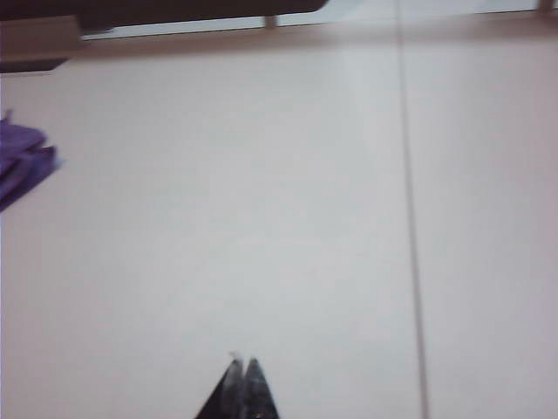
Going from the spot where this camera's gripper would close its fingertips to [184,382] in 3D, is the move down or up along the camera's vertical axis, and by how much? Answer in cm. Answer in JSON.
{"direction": "down", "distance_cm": 5.3}

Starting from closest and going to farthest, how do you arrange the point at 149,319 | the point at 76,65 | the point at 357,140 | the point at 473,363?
the point at 473,363 < the point at 149,319 < the point at 357,140 < the point at 76,65

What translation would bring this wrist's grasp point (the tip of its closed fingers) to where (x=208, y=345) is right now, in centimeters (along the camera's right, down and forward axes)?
(-3.3, 3.9, 12.5)

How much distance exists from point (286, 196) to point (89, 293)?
154mm

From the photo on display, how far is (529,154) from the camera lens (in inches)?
12.55

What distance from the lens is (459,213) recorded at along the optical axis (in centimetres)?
27.7

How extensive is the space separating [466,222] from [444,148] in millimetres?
91

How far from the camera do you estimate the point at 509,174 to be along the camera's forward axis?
0.996 feet

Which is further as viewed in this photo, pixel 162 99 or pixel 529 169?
pixel 162 99

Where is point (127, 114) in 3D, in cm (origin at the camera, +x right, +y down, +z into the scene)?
(-18.1, -10.8, 46.2)

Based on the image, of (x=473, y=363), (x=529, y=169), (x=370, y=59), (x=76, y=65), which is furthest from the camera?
(x=76, y=65)

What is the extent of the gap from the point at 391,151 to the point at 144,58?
440 millimetres

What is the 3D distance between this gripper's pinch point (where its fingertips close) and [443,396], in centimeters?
13.3

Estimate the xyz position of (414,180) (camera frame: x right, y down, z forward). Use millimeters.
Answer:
(102, -22, 311)

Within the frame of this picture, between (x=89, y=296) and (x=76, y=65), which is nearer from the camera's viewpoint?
(x=89, y=296)

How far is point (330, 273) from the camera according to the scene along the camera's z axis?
9.84 inches

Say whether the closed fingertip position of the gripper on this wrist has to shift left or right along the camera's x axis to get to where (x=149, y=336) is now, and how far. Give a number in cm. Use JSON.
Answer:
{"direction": "left", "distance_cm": 6.9}

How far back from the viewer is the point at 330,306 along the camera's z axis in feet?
0.758

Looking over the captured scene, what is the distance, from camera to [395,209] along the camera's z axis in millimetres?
288

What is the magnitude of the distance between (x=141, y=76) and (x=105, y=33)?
0.802ft

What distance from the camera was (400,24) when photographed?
0.588m

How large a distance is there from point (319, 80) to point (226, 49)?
198 millimetres

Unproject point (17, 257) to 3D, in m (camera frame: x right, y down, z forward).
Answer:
(-0.198, 0.037, 0.296)

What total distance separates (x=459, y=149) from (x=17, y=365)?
1.138 feet

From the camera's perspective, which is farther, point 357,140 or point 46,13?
point 46,13

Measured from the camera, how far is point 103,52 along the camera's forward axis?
2.135ft

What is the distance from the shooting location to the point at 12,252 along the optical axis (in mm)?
300
